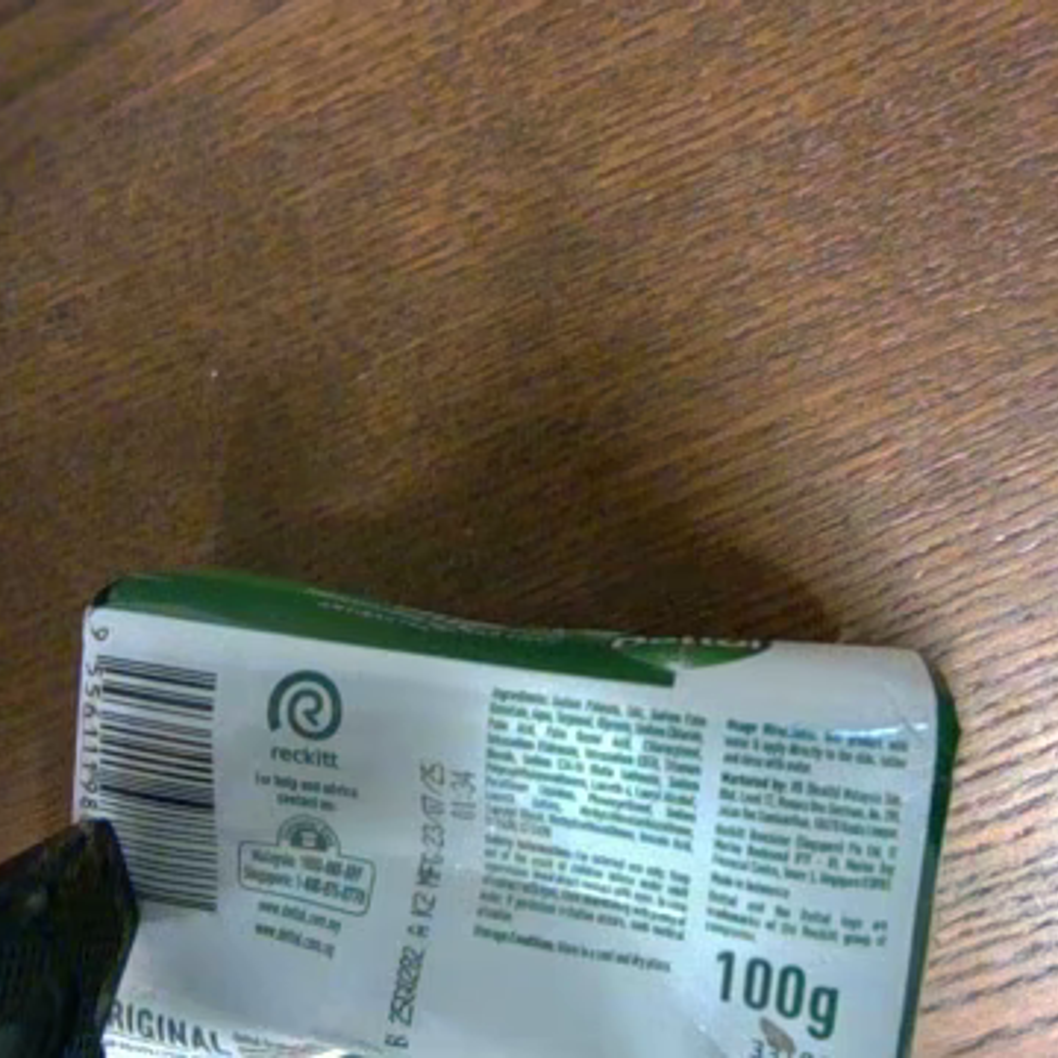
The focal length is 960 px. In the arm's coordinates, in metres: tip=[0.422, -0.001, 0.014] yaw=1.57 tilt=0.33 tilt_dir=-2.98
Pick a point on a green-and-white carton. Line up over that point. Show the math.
Green-and-white carton: at (504, 839)
Where the gripper would land: (588, 876)
Error right in the image ≈ -0.008 m
Error up in the image ≈ 0.006 m
Image right, in the arm's axes = (cos(yaw), sin(yaw)) = (cos(1.57), sin(1.57)) = (0.001, 1.000)
Image up, in the arm's axes = (-sin(yaw), cos(yaw)) = (-1.000, 0.001)
Move = error right × image right + error up × image up = -0.008 × (0.001, 1.000) + 0.006 × (-1.000, 0.001) = (-0.006, -0.008) m
New position = tip + move = (0.422, -0.001) + (-0.006, -0.008) = (0.416, -0.009) m
Length of the move = √((-0.006)² + (-0.008)²) = 0.010 m
Already lined up (within 0.02 m)? 0.010 < 0.02, so yes
